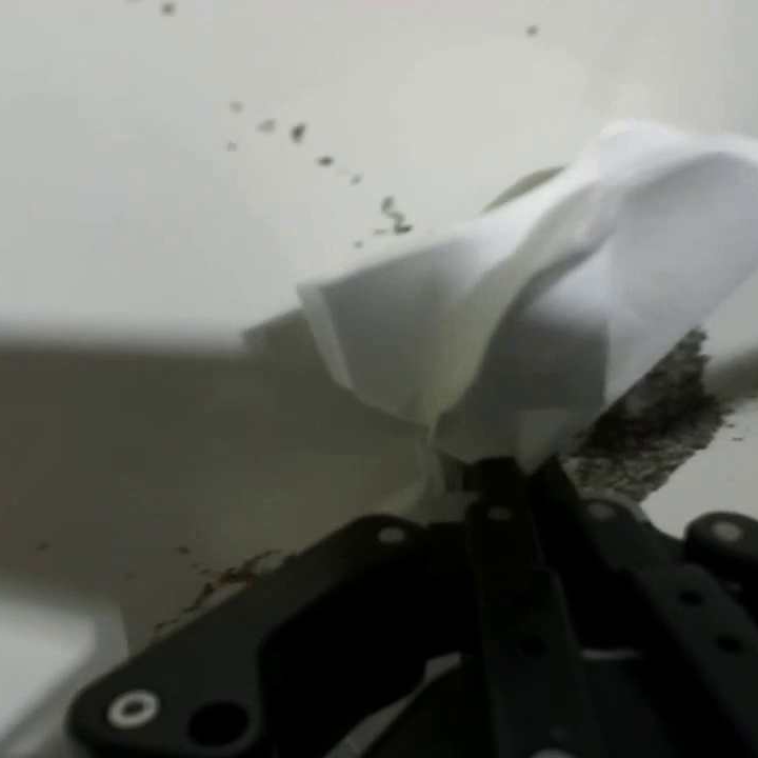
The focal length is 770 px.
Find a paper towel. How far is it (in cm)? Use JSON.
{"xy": [584, 284], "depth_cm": 13.0}
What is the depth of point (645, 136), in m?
0.131
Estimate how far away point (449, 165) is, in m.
0.131
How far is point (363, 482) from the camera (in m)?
0.166
